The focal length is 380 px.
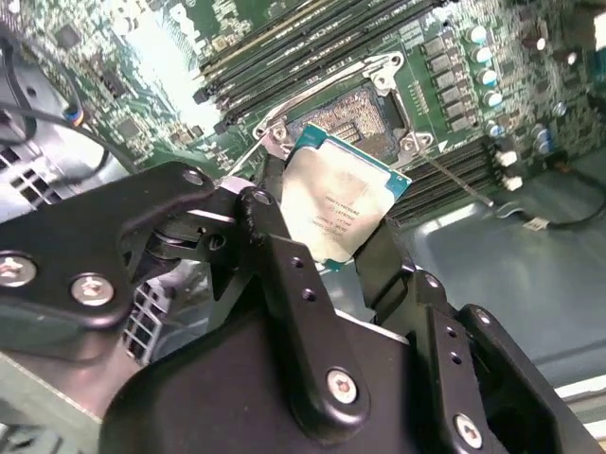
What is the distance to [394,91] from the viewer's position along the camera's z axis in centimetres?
22.9

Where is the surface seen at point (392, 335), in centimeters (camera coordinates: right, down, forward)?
(2.3, 2.7, 9.3)

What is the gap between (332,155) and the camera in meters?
0.135

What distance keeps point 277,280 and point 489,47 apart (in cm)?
21.6

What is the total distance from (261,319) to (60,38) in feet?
0.762

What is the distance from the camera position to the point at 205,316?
0.340m

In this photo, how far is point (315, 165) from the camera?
13.6 centimetres

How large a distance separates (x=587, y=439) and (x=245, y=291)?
8.4 cm

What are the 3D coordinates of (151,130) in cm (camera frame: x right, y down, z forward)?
(-9.9, -6.2, 24.7)

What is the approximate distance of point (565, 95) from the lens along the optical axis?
23.6cm

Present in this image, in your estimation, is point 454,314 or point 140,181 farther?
point 454,314

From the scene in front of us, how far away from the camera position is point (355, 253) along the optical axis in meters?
0.157

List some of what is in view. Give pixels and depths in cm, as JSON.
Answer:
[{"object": "cpu", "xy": [346, 200], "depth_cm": 14.3}, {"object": "dark square socket", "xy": [349, 117], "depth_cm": 23.8}]

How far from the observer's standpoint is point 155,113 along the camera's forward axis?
24.1cm

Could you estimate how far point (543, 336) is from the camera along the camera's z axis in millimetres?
184

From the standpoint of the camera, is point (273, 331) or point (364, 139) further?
point (364, 139)

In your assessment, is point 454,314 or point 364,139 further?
point 364,139

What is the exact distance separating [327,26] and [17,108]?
0.623ft
